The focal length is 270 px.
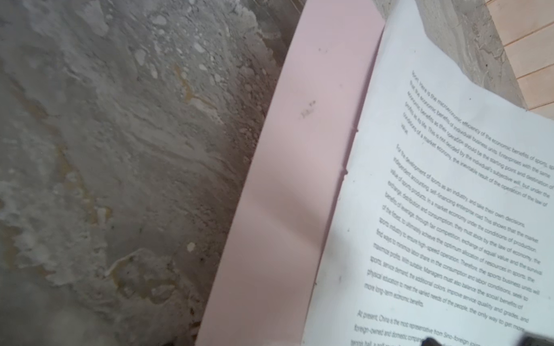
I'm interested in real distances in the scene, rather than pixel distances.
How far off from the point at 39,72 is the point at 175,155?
0.143 feet

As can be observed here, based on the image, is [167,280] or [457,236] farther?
[457,236]

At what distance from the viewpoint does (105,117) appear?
9.9 centimetres

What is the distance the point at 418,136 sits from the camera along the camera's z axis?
15.7 centimetres

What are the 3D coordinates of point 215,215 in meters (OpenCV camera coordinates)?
(-0.025, 0.017, 0.113)

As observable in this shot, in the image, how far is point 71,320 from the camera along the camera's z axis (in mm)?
84

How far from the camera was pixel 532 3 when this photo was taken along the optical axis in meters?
0.374

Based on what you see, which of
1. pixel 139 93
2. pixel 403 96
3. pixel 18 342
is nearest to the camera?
pixel 18 342

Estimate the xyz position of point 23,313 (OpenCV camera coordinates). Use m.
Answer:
(-0.071, 0.037, 0.079)

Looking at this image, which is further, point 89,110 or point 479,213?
point 479,213

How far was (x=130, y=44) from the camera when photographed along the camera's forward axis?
0.108 meters

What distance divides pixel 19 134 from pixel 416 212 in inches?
6.81

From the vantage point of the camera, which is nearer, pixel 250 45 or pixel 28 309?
pixel 28 309

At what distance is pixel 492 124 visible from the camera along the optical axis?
0.177 meters

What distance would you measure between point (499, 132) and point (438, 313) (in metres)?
0.122

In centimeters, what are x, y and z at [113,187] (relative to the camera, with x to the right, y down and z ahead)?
(-5.5, 0.5, 9.6)

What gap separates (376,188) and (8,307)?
0.469 ft

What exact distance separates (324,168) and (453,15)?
282mm

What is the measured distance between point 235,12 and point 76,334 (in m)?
0.133

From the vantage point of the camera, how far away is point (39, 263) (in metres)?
0.083

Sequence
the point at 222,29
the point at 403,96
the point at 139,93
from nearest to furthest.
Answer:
the point at 139,93
the point at 222,29
the point at 403,96

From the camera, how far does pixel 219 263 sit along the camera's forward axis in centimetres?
11.1

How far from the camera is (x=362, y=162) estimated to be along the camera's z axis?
0.443ft
